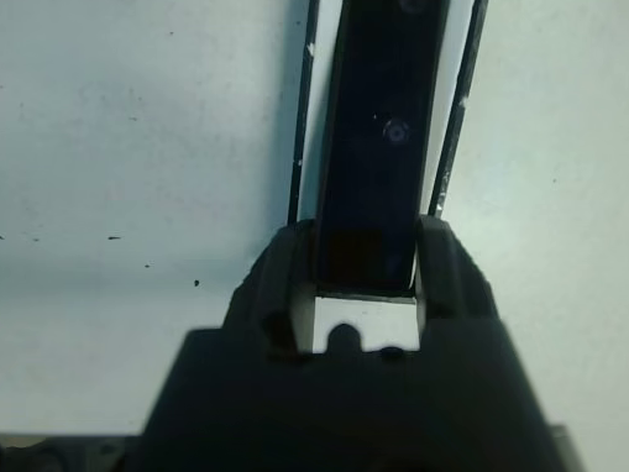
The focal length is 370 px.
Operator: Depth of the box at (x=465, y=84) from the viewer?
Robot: 0.118 metres or so.
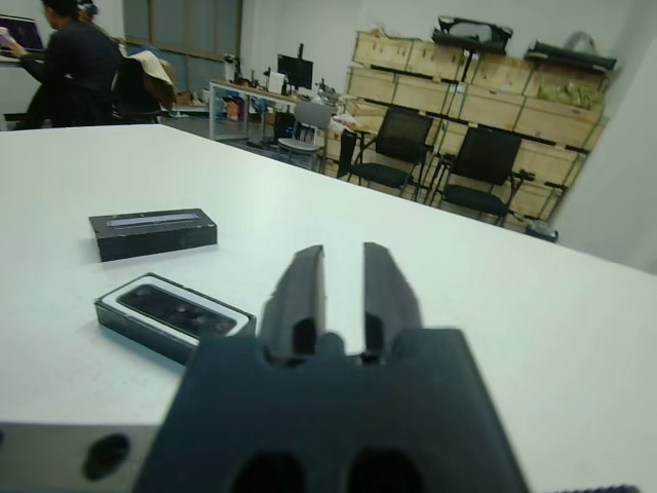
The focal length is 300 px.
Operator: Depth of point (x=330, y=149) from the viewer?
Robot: 3.006 metres or so.
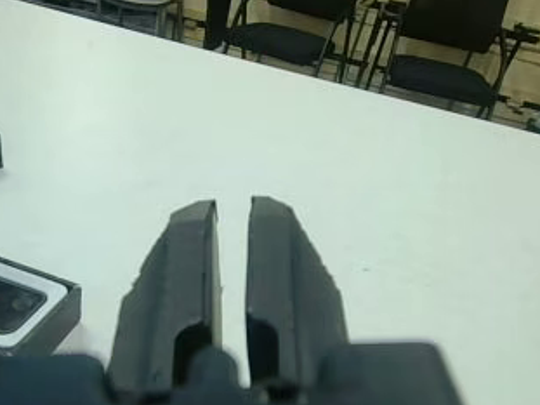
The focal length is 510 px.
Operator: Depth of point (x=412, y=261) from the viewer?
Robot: 0.354 metres or so.
